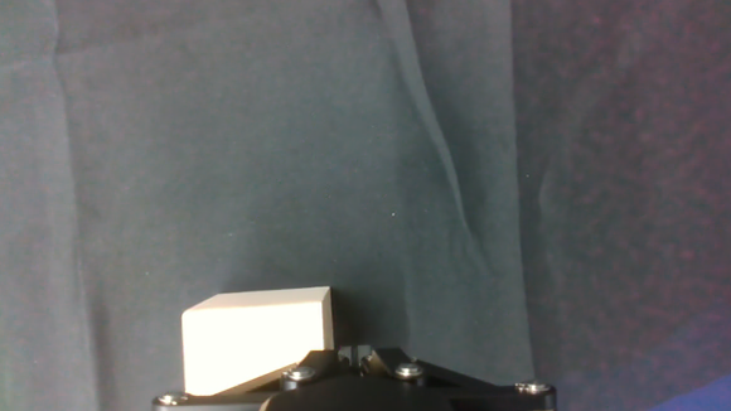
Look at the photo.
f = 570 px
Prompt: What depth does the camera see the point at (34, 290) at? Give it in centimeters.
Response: 29.6 cm

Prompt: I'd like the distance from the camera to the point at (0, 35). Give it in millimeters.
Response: 302 mm

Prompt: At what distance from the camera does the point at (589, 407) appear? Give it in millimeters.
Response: 292 mm

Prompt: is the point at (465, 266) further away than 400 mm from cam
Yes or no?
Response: no

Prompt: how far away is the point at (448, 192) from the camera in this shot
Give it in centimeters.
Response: 29.7 cm

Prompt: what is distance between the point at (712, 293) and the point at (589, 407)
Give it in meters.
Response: 0.087 m

